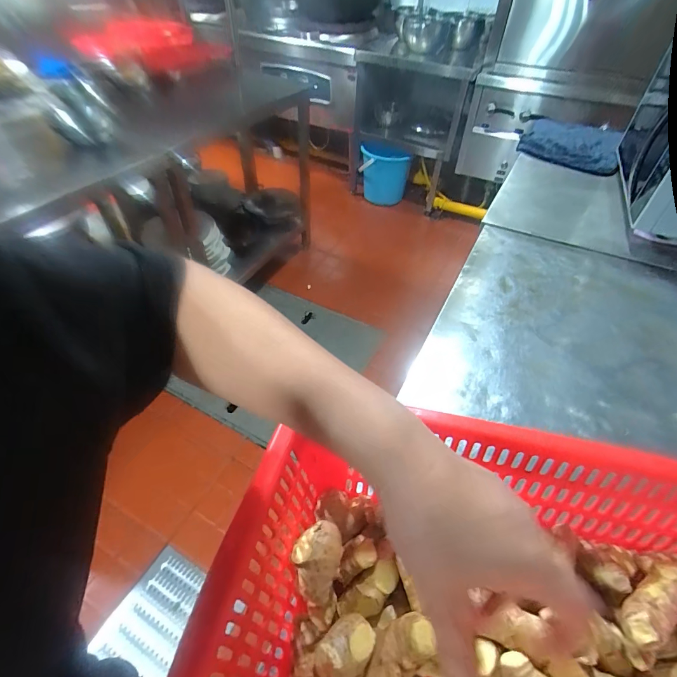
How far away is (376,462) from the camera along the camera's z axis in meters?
0.182

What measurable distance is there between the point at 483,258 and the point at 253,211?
155.2 centimetres

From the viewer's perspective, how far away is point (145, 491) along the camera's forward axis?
1.233 m

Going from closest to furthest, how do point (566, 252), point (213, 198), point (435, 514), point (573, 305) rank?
point (435, 514), point (573, 305), point (566, 252), point (213, 198)

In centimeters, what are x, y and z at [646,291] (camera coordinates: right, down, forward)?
(54.9, -8.3, 65.8)

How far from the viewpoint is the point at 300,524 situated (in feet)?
1.056

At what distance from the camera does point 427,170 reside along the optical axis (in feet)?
8.480

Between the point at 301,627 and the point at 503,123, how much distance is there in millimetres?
2454

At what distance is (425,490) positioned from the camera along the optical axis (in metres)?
0.171

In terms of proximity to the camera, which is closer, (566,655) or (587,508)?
(566,655)

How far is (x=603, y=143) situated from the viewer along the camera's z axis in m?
1.124

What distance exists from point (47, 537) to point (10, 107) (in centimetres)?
142.4

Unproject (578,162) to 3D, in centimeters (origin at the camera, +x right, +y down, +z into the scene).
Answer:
(68.1, -50.0, 104.8)

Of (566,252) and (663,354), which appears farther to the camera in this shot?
(566,252)

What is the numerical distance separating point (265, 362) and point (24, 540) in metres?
0.321

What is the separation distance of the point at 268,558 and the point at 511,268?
637 millimetres

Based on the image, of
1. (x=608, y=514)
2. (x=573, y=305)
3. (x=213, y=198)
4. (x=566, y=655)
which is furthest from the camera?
(x=213, y=198)

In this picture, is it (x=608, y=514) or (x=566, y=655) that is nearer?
(x=566, y=655)

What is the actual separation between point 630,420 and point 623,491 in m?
0.222

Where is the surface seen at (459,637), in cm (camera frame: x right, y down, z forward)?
(5.6, 14.0, 17.2)

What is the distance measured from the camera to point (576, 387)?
51.5 centimetres

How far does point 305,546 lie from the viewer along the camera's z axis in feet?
0.995

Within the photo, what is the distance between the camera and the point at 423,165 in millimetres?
2524
